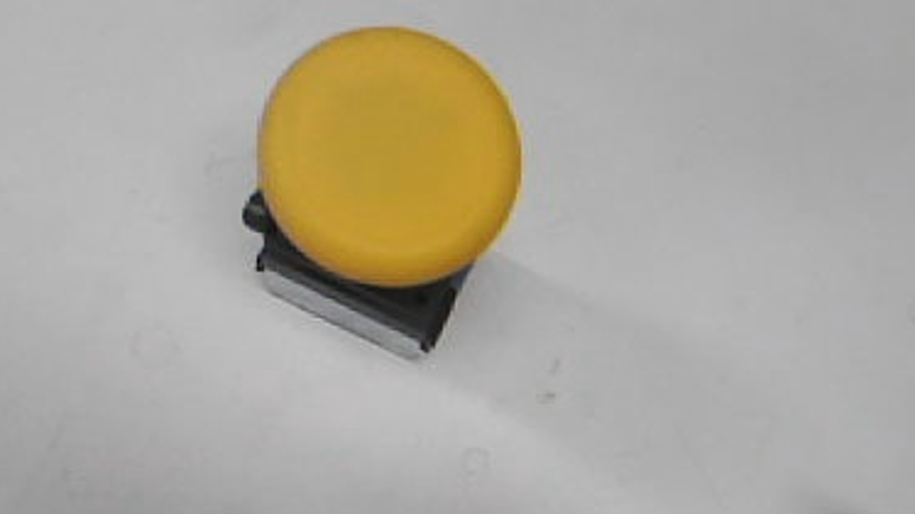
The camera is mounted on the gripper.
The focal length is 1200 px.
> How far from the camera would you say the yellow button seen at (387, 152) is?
173mm
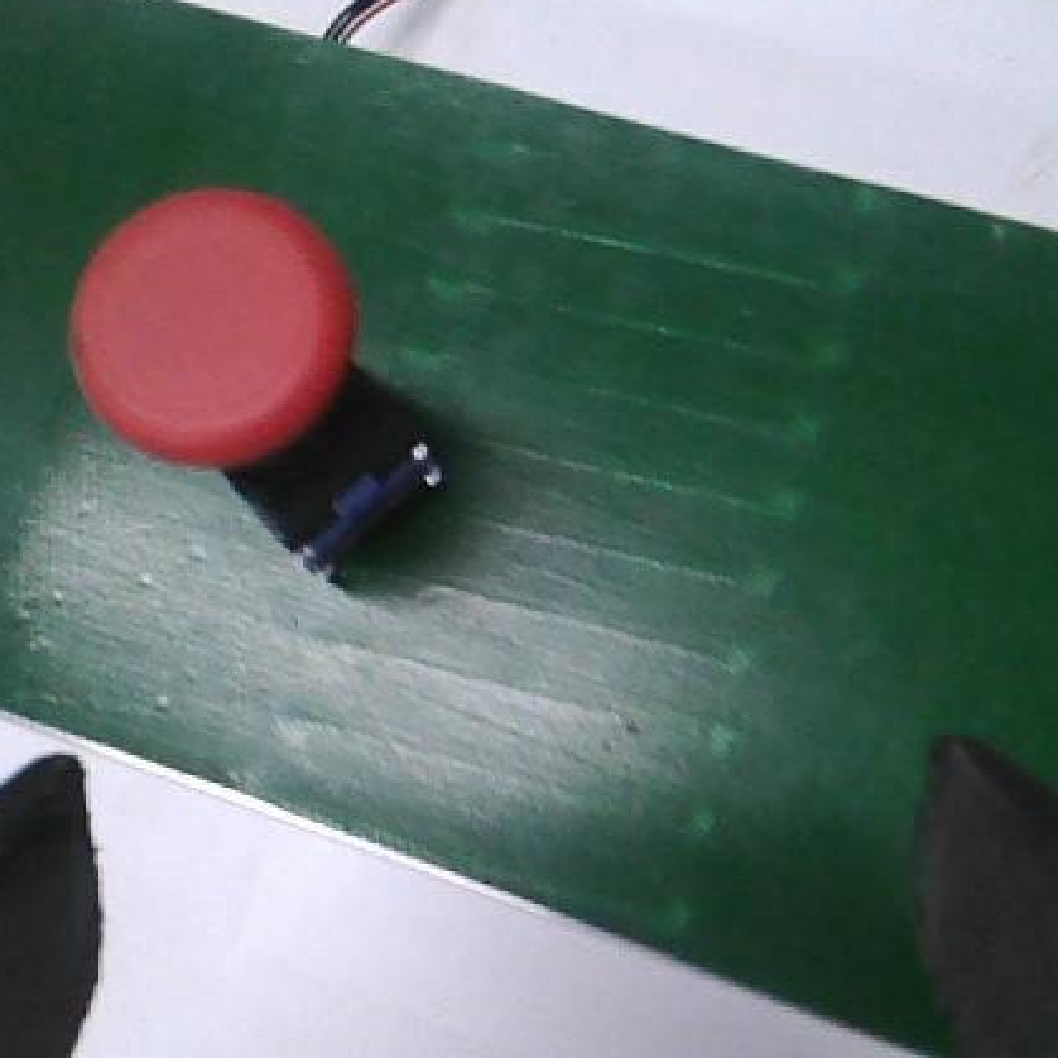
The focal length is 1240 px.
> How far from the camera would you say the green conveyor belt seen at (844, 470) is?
227mm
